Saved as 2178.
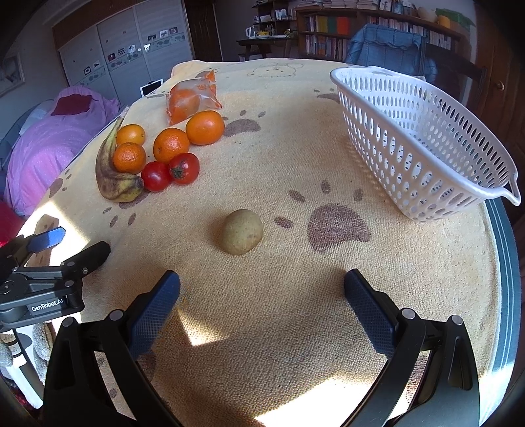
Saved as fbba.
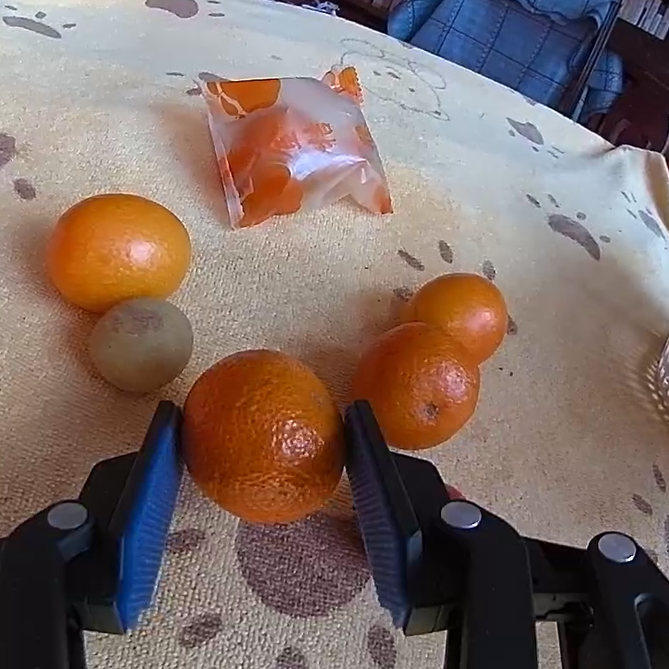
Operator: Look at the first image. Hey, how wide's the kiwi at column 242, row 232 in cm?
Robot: 2.6 cm
